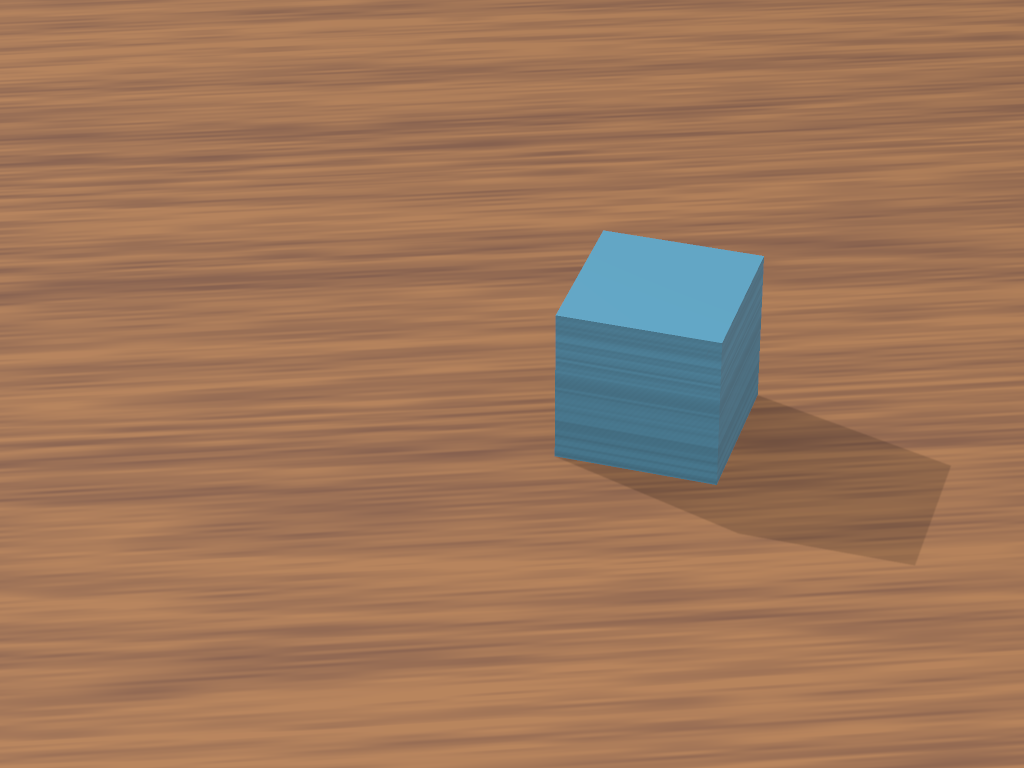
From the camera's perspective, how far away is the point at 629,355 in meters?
0.733

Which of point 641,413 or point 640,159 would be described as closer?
point 641,413

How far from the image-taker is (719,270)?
748mm

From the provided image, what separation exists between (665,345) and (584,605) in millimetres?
60

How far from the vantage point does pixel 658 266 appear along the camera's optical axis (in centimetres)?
74.9

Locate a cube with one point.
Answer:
(658, 356)

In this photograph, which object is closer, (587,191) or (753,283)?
(753,283)

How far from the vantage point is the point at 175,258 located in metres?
0.822

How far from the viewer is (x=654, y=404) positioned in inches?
29.04

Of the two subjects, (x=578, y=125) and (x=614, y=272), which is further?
(x=578, y=125)

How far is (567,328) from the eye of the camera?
0.734m

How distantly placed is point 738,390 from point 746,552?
0.043 meters

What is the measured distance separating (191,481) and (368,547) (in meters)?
0.046

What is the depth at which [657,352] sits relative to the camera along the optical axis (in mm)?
730

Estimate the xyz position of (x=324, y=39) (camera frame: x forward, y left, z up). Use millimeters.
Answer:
(914, 50, 91)

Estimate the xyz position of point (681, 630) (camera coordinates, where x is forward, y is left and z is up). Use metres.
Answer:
(0.702, -0.034, -0.050)

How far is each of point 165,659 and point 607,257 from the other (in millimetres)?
136

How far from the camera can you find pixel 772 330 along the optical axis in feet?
2.609
